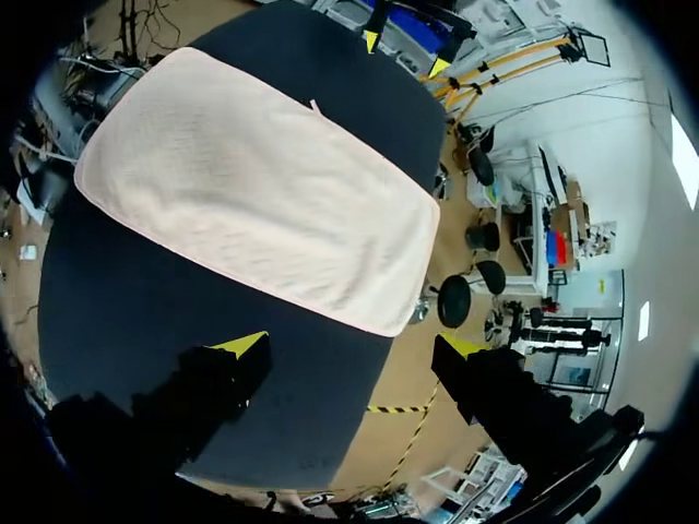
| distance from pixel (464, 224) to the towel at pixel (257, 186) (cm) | 198.4 |
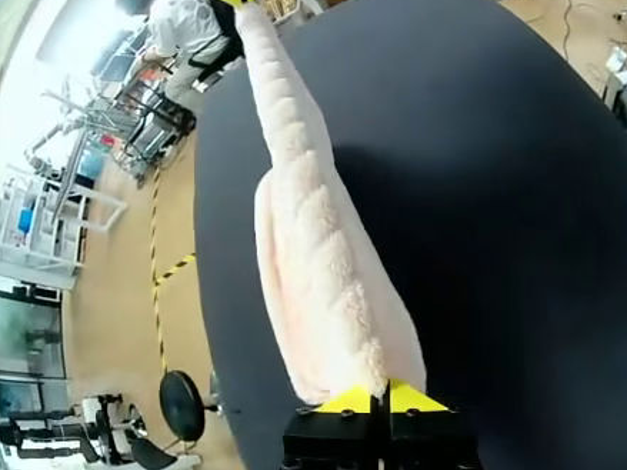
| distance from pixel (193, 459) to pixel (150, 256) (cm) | 141.7 |
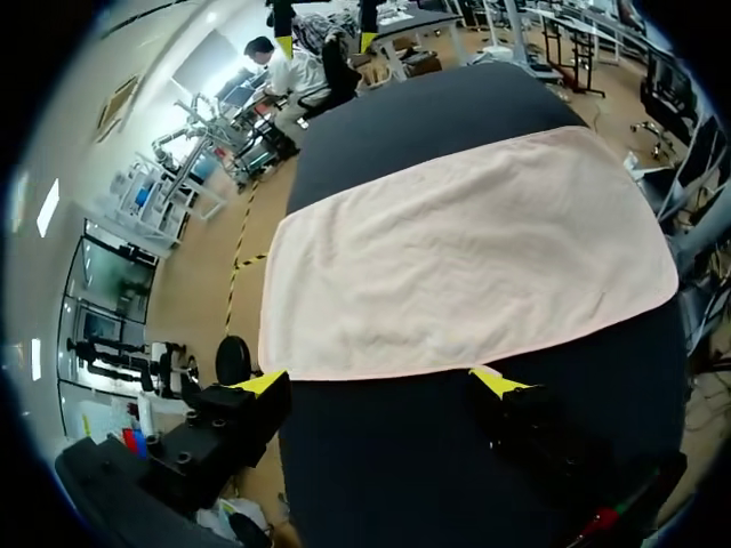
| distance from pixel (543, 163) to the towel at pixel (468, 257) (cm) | 21.7 |
